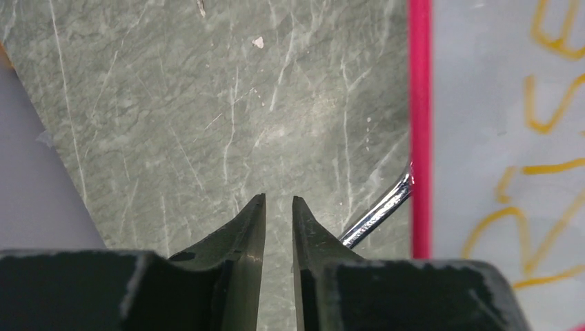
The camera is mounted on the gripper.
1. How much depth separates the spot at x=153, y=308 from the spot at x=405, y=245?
Roughly 11in farther from the camera.
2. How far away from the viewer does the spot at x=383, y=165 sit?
12in or so.
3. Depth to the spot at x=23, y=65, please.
The camera is 15in from the spot at x=23, y=65.
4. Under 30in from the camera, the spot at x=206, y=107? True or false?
True.
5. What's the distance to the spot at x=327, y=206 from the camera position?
About 13in.
